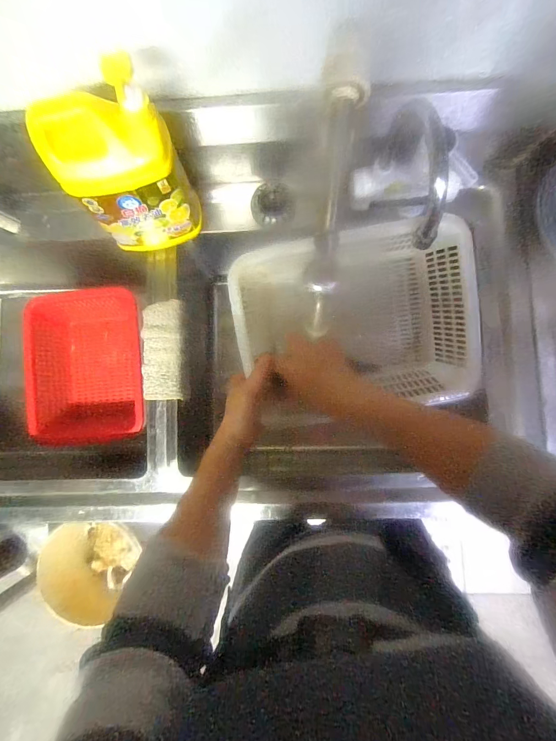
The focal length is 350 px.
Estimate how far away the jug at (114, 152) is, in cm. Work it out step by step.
Endpoints: (100, 57), (197, 235)
Actual span ≈ 26.4 cm
Span in pixels = √((197 − 100)² + (235 − 57)²) = 203 px
Depth = focal length × actual span ÷ span in pixels = 350 × 26.4 ÷ 203 = 45.5 cm
